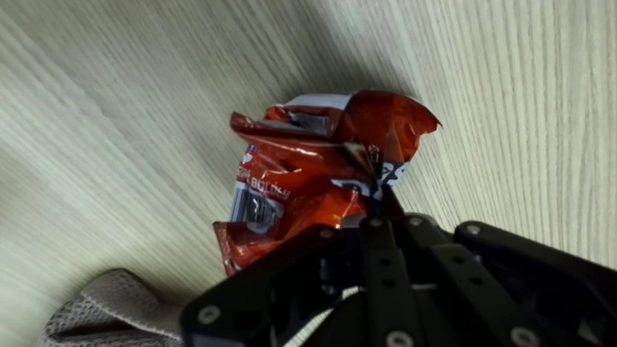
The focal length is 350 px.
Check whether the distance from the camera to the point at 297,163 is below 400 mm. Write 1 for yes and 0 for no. 1
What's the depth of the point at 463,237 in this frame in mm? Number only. 118
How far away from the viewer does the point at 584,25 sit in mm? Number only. 197
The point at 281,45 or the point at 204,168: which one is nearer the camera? point at 281,45
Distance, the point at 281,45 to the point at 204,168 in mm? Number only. 88
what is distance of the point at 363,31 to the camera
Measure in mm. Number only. 183
